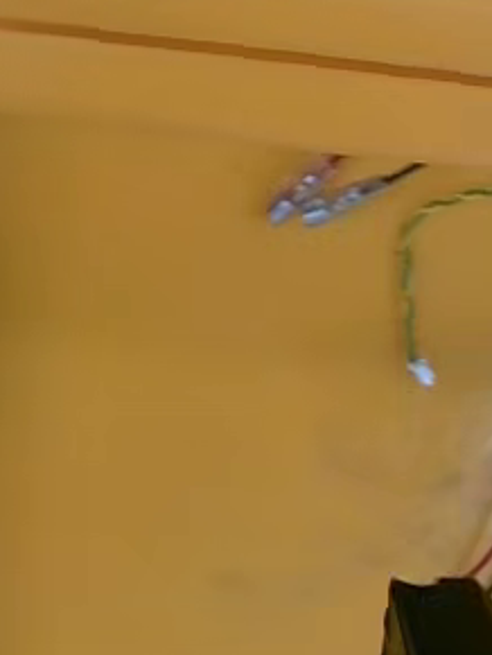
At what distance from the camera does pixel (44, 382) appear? 252 mm.
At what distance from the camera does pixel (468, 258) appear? 234 mm.
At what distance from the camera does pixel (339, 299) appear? 240 mm.
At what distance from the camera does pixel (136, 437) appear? 261 mm.
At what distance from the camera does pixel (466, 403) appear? 256 mm.
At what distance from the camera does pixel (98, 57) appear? 144 mm.
